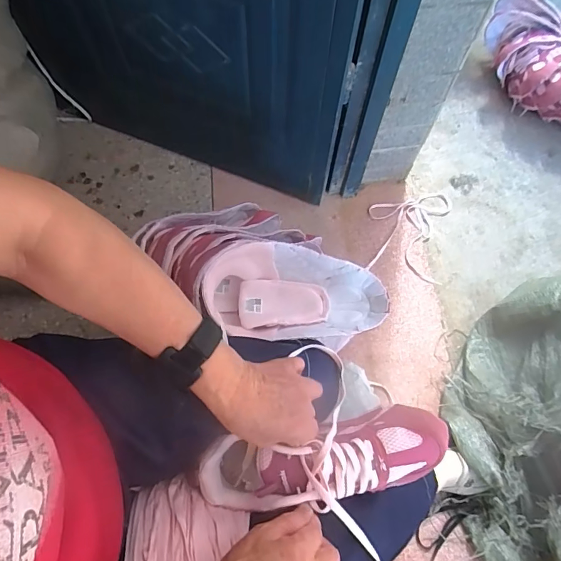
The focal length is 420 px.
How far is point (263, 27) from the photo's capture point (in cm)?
64.4

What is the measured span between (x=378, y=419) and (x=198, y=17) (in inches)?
27.34

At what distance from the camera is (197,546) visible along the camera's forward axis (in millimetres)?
395

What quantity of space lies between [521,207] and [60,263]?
1.257 metres

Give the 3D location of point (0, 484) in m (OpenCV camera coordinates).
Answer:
(-0.135, 0.098, 0.204)

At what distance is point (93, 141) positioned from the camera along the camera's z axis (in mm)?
1121

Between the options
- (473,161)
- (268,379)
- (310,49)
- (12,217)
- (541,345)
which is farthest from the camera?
(473,161)

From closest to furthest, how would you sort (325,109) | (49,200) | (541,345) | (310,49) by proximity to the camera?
(49,200) < (310,49) < (325,109) < (541,345)

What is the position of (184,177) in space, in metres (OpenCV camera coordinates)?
(-0.241, -0.258, 1.062)

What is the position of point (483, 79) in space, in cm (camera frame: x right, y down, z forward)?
(68.2, -67.8, 142.9)

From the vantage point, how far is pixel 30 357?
0.405 m

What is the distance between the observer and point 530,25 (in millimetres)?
1374

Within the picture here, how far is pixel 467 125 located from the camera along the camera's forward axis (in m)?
1.307

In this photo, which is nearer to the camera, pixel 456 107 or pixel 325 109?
pixel 325 109

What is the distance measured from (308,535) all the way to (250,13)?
0.685 meters

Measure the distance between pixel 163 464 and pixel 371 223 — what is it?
2.545 feet

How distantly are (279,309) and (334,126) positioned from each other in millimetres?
401

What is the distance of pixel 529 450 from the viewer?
2.509 feet

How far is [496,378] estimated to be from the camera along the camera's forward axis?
0.884m

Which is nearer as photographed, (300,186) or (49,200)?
(49,200)

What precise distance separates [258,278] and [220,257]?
0.292 feet

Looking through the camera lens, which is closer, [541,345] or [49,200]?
[49,200]

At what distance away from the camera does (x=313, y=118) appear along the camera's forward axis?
798mm
